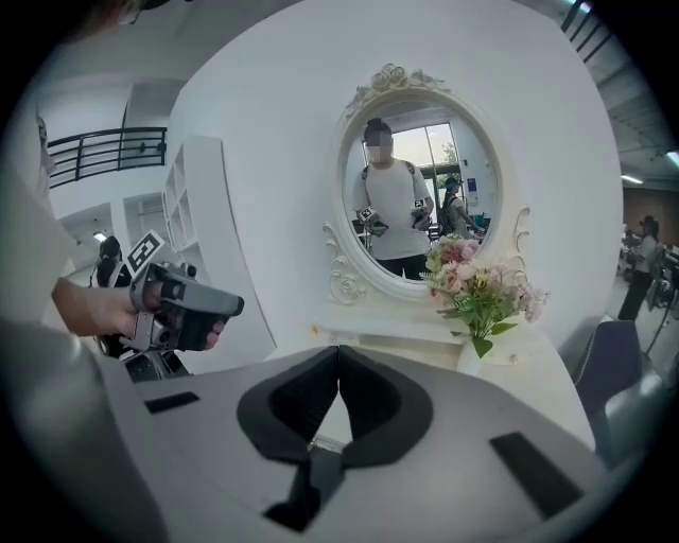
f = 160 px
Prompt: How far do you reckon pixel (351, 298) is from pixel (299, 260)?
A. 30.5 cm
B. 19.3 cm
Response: A.

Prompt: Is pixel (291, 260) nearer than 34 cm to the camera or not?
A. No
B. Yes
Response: A.

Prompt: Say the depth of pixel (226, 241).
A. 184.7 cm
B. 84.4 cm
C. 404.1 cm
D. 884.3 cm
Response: B.

